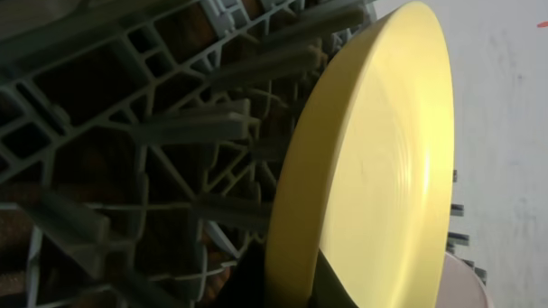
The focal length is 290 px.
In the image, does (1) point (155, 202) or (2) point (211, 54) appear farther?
(2) point (211, 54)

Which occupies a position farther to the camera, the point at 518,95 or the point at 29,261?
the point at 518,95

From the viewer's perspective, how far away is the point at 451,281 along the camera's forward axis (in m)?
0.267

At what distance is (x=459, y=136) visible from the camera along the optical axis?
0.393 metres

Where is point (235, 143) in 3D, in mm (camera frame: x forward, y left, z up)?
(191, 25, 7)

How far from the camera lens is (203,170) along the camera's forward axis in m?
0.174

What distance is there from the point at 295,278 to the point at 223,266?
138 millimetres

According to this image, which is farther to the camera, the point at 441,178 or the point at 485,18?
the point at 485,18

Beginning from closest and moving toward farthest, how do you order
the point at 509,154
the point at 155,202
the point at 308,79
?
the point at 155,202 → the point at 308,79 → the point at 509,154

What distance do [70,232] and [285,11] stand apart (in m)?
0.211

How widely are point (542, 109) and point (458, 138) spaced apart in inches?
3.66

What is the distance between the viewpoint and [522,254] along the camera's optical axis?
0.458 metres

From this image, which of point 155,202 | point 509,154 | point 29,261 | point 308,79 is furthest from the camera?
point 509,154

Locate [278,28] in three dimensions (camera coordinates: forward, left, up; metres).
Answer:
(0.222, -0.003, 0.095)

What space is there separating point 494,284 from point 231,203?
608 millimetres

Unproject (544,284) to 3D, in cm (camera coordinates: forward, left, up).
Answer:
(47.4, -44.9, -21.7)

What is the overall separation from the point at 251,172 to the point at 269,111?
47mm

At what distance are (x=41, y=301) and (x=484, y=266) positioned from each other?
638mm

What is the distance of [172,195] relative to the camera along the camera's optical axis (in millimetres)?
162

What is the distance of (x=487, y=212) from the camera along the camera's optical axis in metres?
0.444

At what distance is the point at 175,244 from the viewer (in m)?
0.167

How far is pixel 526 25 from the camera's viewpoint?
286 millimetres

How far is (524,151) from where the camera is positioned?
36.1 cm
